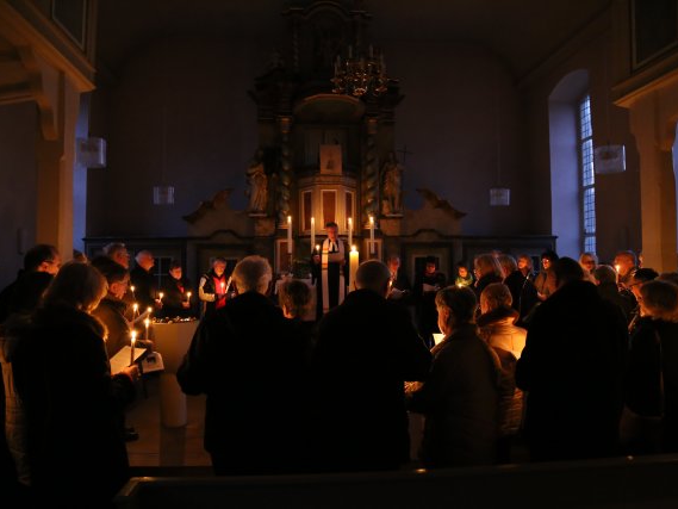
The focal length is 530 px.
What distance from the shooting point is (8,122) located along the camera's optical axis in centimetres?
870

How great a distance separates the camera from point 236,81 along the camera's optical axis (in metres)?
13.4

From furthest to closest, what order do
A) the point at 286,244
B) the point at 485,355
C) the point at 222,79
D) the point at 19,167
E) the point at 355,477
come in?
the point at 222,79
the point at 286,244
the point at 19,167
the point at 485,355
the point at 355,477

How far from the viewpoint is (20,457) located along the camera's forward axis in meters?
2.25

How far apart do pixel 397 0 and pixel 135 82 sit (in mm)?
6704

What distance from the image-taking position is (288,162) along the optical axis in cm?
1088

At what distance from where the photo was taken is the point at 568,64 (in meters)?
12.0

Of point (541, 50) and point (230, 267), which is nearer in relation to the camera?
point (230, 267)

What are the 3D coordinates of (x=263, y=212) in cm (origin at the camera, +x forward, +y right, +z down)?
(1101, -155, -86)

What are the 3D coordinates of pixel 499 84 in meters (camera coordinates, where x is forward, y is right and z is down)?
(14.06, 4.24, -4.49)

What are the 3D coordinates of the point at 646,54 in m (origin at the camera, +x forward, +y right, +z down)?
(5.79, 3.33, -2.17)

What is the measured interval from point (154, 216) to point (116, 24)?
4.43m

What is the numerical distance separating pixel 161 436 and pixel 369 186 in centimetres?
774

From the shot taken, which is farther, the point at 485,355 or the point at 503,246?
the point at 503,246

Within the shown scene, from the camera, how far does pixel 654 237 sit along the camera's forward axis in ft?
19.7

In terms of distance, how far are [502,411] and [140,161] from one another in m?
12.5

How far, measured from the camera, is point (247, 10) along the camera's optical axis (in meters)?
12.3

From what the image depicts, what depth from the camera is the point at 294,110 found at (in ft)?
35.5

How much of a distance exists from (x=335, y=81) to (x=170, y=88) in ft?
26.6

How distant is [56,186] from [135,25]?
27.6 feet

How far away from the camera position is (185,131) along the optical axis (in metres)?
13.3

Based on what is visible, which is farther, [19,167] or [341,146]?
[341,146]

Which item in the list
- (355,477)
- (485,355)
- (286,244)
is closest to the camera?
(355,477)
